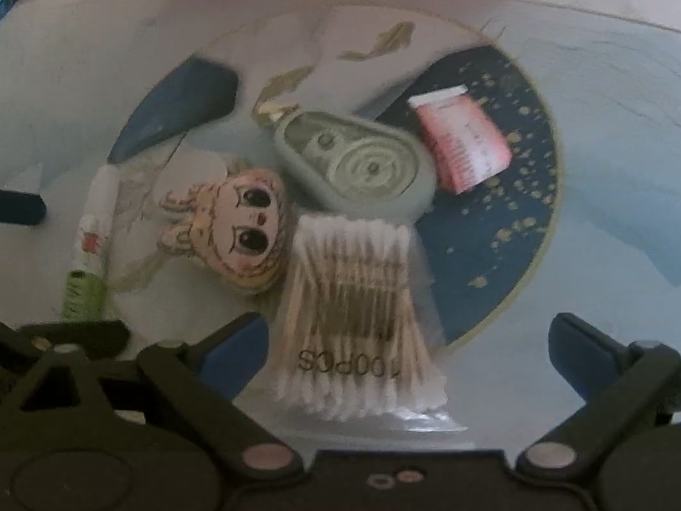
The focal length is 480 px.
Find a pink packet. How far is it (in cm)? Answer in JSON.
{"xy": [463, 144], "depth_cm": 19.6}
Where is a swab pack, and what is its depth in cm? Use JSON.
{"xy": [357, 308], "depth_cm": 15.9}
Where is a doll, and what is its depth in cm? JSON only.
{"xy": [238, 224], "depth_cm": 17.4}
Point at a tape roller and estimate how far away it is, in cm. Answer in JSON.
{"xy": [354, 160], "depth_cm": 20.5}
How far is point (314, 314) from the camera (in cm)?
15.9
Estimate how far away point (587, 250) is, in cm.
19.2
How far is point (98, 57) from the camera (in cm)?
29.3
